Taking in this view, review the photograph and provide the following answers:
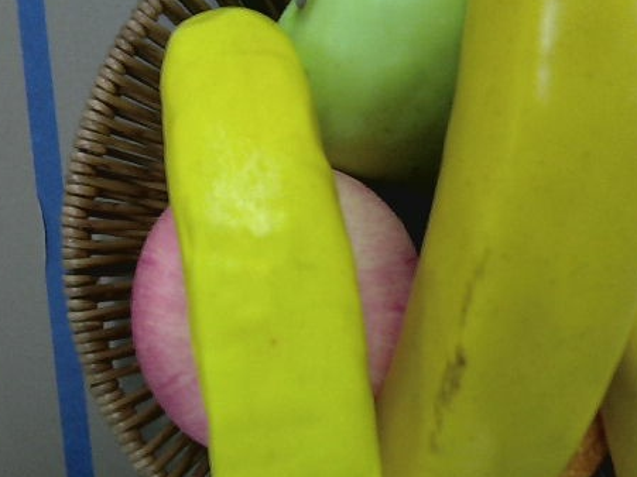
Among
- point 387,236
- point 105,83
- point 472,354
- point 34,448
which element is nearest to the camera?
point 472,354

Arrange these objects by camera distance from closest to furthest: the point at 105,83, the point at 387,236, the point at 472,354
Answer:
the point at 472,354 → the point at 387,236 → the point at 105,83

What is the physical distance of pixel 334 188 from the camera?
13.5 centimetres

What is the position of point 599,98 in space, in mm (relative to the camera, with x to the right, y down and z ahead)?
(47, -23, 112)

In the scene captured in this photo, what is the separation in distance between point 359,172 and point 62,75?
12.4 centimetres

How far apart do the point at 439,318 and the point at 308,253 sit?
2.7cm

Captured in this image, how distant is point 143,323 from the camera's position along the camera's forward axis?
0.521 ft

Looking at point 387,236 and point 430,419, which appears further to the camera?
point 387,236

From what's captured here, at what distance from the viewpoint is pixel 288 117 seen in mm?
134

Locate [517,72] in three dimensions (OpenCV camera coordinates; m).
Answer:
(0.034, -0.029, 0.116)

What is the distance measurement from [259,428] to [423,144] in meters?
0.087

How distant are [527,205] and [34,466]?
207 mm

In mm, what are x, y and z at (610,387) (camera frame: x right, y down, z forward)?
(60, 31, 139)

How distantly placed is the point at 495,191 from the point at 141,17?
128mm

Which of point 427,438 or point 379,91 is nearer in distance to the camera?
point 427,438

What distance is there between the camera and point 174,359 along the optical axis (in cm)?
15.5

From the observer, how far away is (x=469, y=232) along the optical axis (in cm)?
11.9

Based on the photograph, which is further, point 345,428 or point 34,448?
point 34,448

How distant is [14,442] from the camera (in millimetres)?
235

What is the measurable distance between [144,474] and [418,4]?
152 mm

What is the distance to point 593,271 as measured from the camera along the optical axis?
11.5 centimetres

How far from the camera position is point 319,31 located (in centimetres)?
16.5

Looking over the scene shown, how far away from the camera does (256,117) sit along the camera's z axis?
13.0cm
